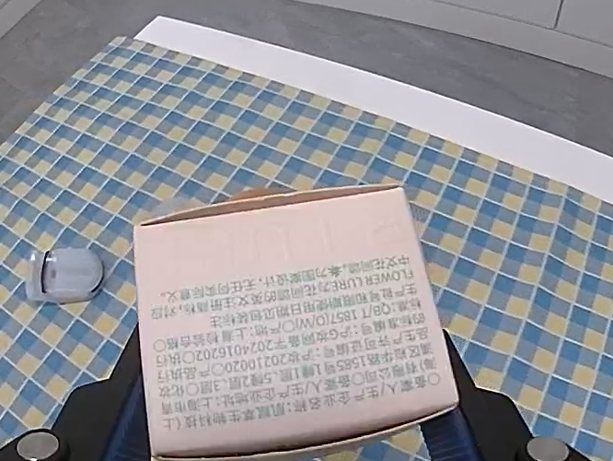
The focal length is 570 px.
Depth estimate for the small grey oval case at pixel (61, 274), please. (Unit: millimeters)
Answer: About 370 mm
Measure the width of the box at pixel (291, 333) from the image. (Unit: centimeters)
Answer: About 5.0 cm
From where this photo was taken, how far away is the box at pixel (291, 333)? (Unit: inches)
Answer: About 3.6 in
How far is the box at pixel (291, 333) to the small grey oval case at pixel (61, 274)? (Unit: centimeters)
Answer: About 32.2 cm
